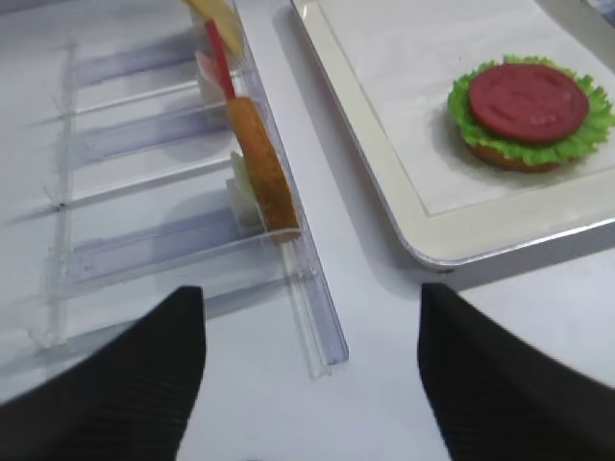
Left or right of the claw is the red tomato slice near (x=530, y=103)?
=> Right.
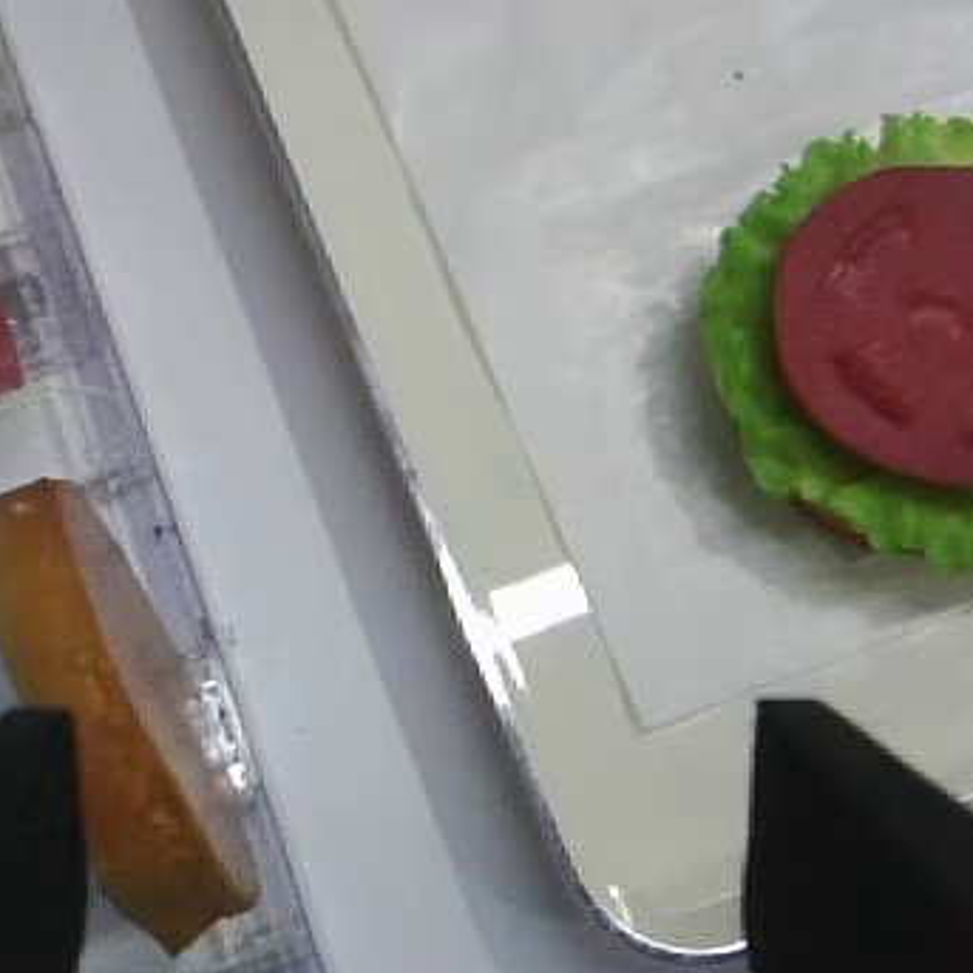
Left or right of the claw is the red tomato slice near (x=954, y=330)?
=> Right.
